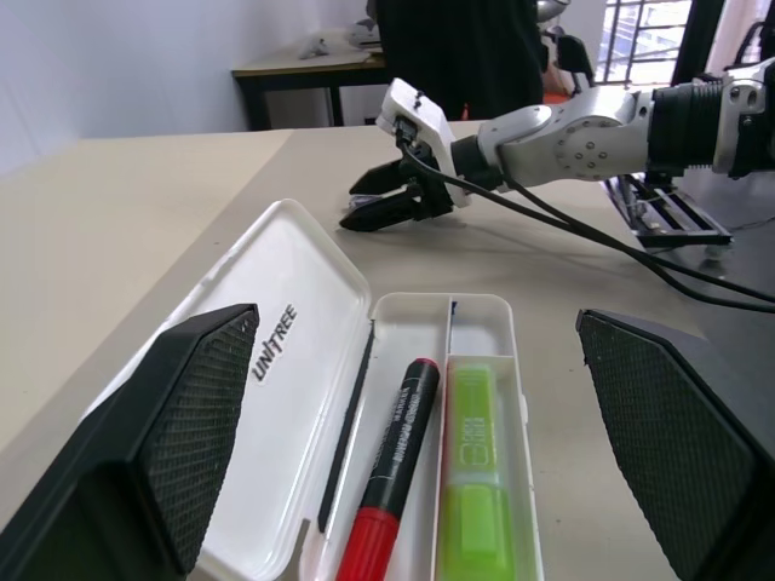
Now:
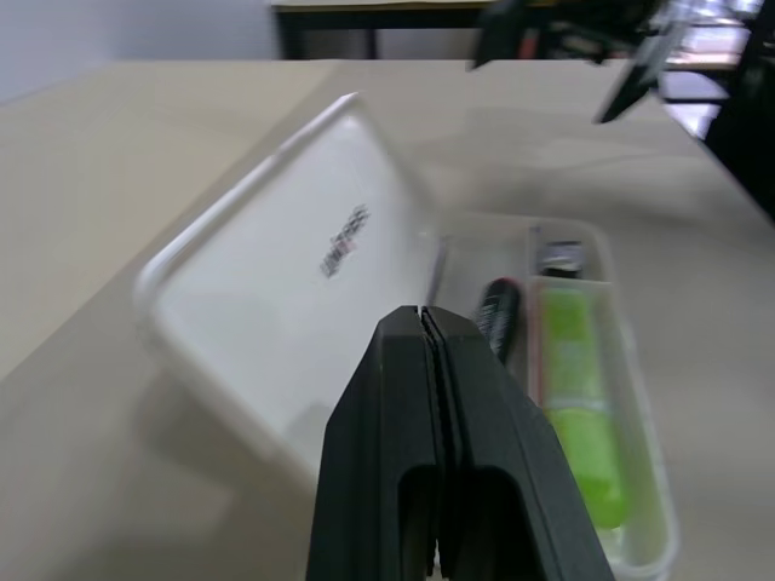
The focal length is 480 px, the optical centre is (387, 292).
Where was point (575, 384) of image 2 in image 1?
[475, 459]
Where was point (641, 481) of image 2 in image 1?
[522, 547]
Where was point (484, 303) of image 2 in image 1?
[403, 385]
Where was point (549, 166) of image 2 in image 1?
[475, 233]
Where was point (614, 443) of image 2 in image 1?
[502, 514]
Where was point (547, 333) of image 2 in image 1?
[454, 411]
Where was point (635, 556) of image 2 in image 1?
out of view
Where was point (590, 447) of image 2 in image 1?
[480, 520]
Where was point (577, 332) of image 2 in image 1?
[480, 408]
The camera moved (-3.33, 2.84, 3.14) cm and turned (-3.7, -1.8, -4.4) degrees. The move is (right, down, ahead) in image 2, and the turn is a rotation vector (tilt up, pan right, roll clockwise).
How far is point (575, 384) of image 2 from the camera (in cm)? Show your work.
Match in image 1: (475, 459)
Lens distortion: small
Without the rotation = (475, 459) rotated by (3.7, 1.8, 4.4) degrees = (477, 433)
Shift in x = 477 - 575 = -98 px
Pixels from centre = 477 - 387 = 90 px
Depth = (focal length × move right - pixels from centre × move ahead) / shift = (480 × (-3.33) - 90 × 3.14) / (-98) = (-1598.4 - 282.6) / (-98) = -1881 / (-98) = 19.2 cm
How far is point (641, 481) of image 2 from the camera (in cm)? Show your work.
Match in image 1: (522, 547)
Lens distortion: small
Without the rotation = (522, 547) rotated by (3.7, 1.8, 4.4) degrees = (515, 520)
Shift in x = 515 - 641 = -126 px
Pixels from centre = 515 - 387 = 128 px
Depth = (focal length × move right - pixels from centre × move ahead) / shift = (480 × (-3.33) - 128 × 3.14) / (-126) = (-1598.4 - 401.92) / (-126) = -2000.32 / (-126) = 15.9 cm
